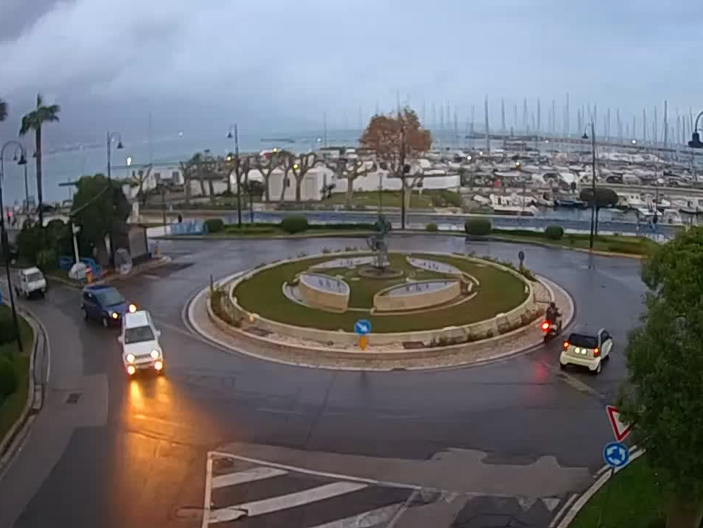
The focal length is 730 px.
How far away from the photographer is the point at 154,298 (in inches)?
1260

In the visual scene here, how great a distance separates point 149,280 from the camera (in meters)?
35.8

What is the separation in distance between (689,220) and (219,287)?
157 feet

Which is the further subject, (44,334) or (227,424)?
(44,334)

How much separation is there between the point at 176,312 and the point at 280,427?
42.1 feet

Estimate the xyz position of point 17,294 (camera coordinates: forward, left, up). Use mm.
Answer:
(33924, 15184, -1385)

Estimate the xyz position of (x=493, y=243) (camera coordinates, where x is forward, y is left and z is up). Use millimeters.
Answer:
(44634, -8842, 1251)

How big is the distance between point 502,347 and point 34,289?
21.3 metres

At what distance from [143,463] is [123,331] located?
752cm

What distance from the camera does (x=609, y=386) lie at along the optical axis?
66.5 ft

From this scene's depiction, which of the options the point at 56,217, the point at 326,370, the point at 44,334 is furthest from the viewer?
the point at 56,217

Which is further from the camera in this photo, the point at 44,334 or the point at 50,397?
the point at 44,334

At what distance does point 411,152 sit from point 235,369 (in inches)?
2317

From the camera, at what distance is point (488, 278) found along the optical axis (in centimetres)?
3222

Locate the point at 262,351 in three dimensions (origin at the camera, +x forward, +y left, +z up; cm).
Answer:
(2425, 294, -290)

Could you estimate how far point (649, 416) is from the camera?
36.2 ft

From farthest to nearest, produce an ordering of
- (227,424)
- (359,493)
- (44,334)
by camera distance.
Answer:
1. (44,334)
2. (227,424)
3. (359,493)

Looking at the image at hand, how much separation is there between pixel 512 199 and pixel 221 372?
182 ft

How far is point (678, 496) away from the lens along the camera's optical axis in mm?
11499

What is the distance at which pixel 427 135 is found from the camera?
259 ft

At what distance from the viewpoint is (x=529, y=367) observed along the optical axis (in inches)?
873

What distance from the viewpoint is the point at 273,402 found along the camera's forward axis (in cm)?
1984

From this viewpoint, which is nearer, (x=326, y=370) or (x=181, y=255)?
(x=326, y=370)
